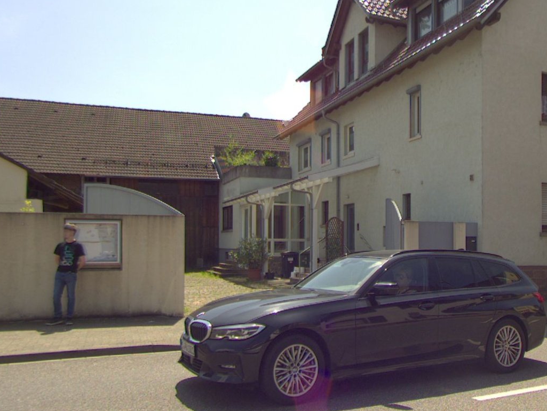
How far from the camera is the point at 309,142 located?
23987 mm

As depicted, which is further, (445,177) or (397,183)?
(397,183)

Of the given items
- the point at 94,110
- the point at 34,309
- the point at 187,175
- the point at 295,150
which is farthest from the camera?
the point at 94,110

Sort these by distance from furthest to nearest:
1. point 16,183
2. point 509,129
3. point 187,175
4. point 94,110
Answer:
point 94,110
point 187,175
point 16,183
point 509,129

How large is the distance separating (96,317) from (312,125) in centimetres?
1538

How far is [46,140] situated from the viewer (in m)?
30.0

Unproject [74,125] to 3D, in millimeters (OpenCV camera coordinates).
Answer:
(-11515, -4454, 32262)

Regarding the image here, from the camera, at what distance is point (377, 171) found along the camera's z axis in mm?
18041

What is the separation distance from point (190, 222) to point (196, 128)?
24.4ft

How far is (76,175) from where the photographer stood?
2787 cm

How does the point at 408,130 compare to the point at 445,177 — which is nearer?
the point at 445,177

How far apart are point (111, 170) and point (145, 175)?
1711 mm

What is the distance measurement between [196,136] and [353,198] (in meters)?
16.1

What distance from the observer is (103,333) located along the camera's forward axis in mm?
8696

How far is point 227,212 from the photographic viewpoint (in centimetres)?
2806

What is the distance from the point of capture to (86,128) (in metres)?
32.0

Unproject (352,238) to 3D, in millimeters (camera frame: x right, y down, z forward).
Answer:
(3001, 1206, 19602)

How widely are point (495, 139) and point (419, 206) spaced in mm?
3073

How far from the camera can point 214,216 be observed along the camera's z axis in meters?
29.8

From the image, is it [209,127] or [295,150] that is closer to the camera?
[295,150]

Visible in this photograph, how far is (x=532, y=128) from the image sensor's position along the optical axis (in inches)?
543

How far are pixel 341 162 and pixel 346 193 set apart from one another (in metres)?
1.28

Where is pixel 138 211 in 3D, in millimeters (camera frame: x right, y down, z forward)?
(-2857, 136, 11559)
